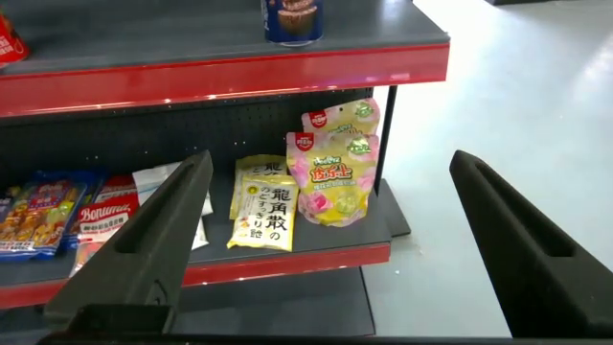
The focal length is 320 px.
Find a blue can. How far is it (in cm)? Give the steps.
Pixel: (292, 20)
Opposite edges: (264, 23), (322, 23)
Apparent span = 322 − 264 = 58 px
Physical span ≈ 6.0 cm
Depth = focal length × physical span / apparent span = 320 × 6.0 / 58 = 33.1 cm
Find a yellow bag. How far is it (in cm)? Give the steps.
Pixel: (265, 203)
Opposite edges: (239, 209), (294, 215)
Apparent span = √((294 − 239)² + (215 − 209)²) = 55 px
Physical span ≈ 12.1 cm
Depth = focal length × physical span / apparent span = 320 × 12.1 / 55 = 70.4 cm
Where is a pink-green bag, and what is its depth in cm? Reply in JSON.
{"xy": [338, 168], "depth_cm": 60.0}
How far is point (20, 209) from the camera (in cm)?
69.9
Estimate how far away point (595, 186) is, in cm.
145.9
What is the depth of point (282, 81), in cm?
33.5
